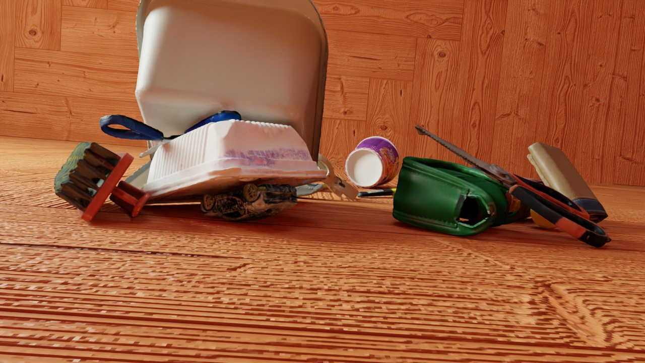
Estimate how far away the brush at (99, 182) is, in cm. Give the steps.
Opposite edges: (56, 194), (149, 195)
Actual size across the view ≈ 8.7 cm
Size in pixels = √((149 - 56)² + (195 - 194)²) = 93 px
Focal length ≈ 460 px
Distance = focal length · actual size / size in pixels = 460 · 8.7 / 93 = 43.0 cm
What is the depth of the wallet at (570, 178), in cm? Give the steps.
Opposite edges: (535, 142), (595, 222)
Actual size across the view ≈ 13.4 cm
Size in pixels = √((595 - 535)² + (222 - 142)²) = 100 px
Distance = focal length · actual size / size in pixels = 460 · 13.4 / 100 = 61.6 cm
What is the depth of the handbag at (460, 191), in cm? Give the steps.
Opposite edges: (396, 184), (527, 217)
Actual size across the view ≈ 14.7 cm
Size in pixels = √((527 - 396)² + (217 - 184)²) = 135 px
Distance = focal length · actual size / size in pixels = 460 · 14.7 / 135 = 50.1 cm
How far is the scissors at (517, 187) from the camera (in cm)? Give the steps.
Opposite edges: (420, 126), (598, 246)
Actual size across the view ≈ 22.5 cm
Size in pixels = √((598 - 420)² + (246 - 126)²) = 215 px
Distance = focal length · actual size / size in pixels = 460 · 22.5 / 215 = 48.1 cm
